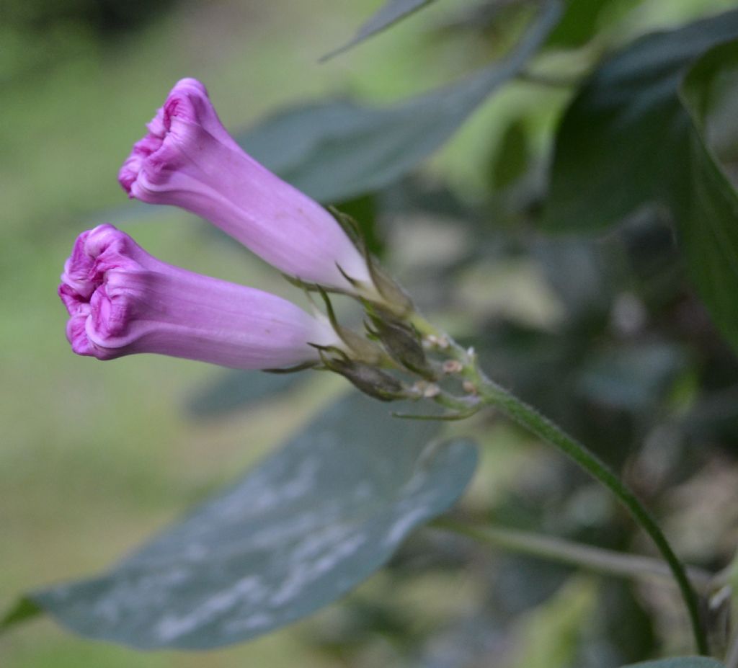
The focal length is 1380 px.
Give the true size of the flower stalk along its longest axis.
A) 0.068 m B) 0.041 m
A) 0.068 m
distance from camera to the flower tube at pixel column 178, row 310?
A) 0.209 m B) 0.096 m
A) 0.209 m
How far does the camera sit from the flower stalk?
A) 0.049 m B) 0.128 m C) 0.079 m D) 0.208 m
D) 0.208 m
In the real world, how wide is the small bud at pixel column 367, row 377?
0.004 m
